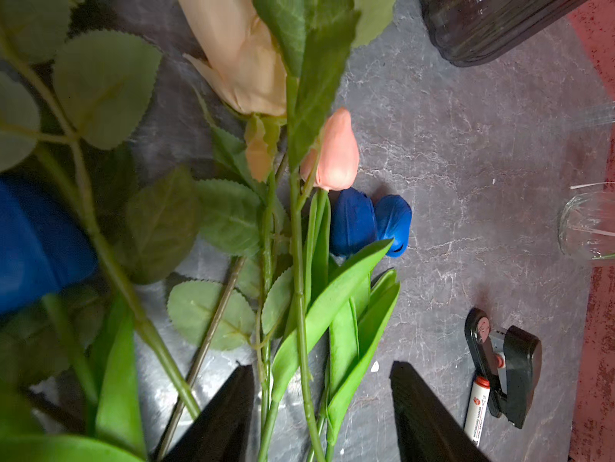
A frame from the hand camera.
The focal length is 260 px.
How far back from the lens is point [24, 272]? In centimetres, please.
8.3
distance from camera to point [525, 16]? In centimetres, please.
18.0
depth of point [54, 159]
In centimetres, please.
9.6
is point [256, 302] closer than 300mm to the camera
Yes
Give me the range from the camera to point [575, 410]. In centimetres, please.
53.5
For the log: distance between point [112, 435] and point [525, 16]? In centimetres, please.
33.3
